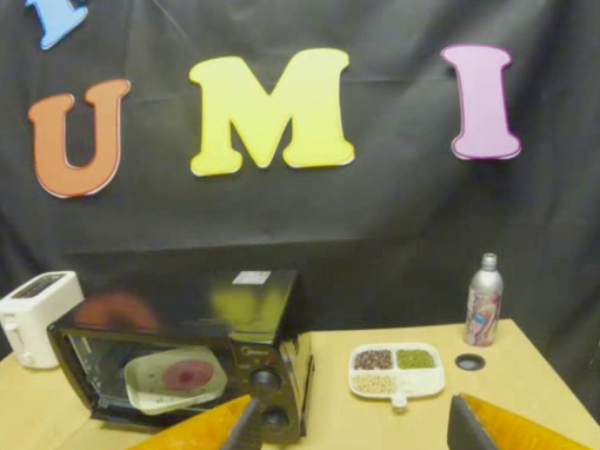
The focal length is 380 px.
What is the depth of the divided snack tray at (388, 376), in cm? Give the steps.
True span ~ 15.8 cm
Edges: (348, 376), (444, 376)
Span in the image = 444 - 348 = 96 px
Distance from the camera = focal length * true span / span in the image = 380 * 15.8 / 96 = 62.5 cm
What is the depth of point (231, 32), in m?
0.671
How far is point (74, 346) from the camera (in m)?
0.418
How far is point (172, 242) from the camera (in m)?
0.793
